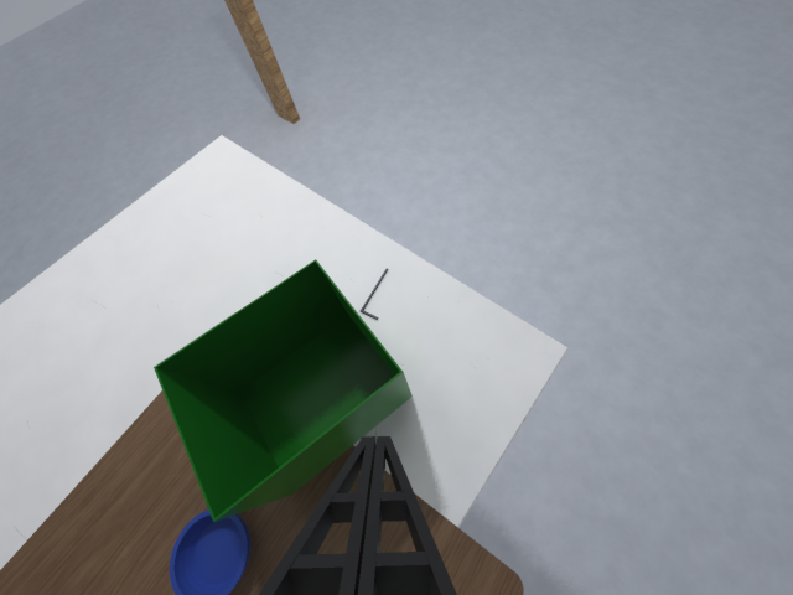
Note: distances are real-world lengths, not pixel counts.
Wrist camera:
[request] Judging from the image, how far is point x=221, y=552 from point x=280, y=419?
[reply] 13.0 cm
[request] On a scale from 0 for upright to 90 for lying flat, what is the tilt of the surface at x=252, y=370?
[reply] 0°
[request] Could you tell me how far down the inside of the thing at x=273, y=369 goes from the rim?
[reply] 13.0 cm
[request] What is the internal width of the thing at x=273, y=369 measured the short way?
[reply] 13.0 cm
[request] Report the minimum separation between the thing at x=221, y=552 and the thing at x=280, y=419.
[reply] 4.3 cm
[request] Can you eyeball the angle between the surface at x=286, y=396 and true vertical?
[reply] 90°
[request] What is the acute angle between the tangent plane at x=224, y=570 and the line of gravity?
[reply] 89°
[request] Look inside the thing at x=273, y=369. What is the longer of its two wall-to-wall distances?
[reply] 15.9 cm
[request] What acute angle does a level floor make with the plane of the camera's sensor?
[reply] 26°
